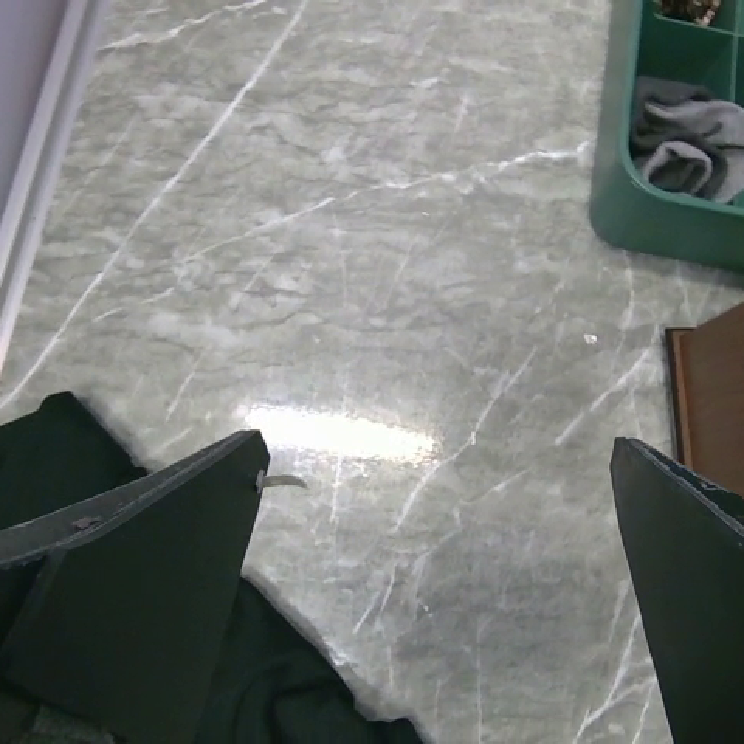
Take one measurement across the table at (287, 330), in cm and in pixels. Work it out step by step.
Real span ~ 37.1 cm
Edges: (30, 285), (665, 397)
Span in the image = sqrt((665 - 30)**2 + (397 - 285)**2) = 645 px
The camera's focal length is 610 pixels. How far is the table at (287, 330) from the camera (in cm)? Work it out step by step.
Depth = focal length * real span / span in the image = 610 * 37.1 / 645 = 35.1 cm
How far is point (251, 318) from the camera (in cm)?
34.6
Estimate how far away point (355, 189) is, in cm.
36.7
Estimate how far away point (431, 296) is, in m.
0.359
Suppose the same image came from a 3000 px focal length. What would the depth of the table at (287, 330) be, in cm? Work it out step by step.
Depth = focal length * real span / span in the image = 3000 * 37.1 / 645 = 172.6 cm
